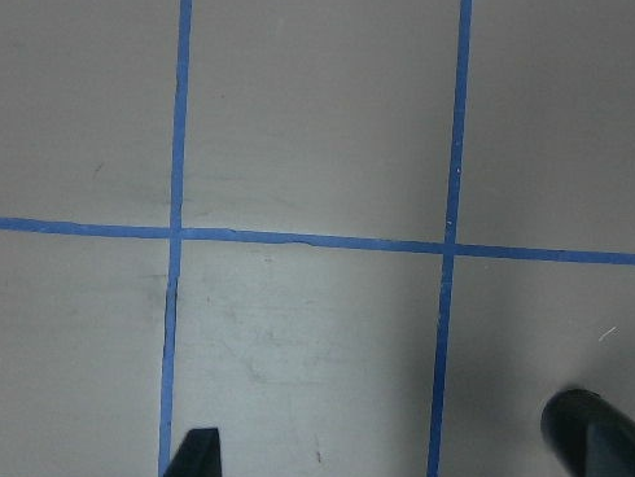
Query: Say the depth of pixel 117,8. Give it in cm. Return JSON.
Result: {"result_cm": 52.2}
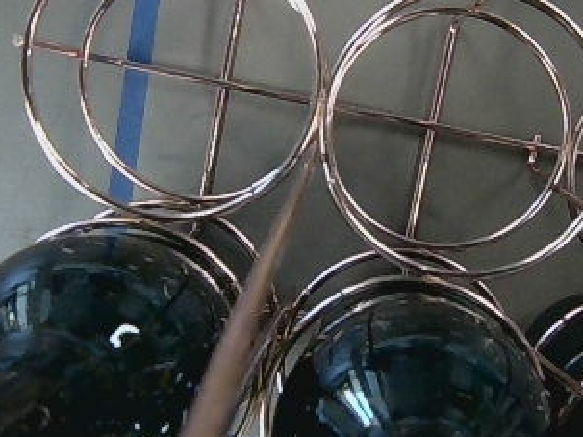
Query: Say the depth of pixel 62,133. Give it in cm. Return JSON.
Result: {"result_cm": 37.7}
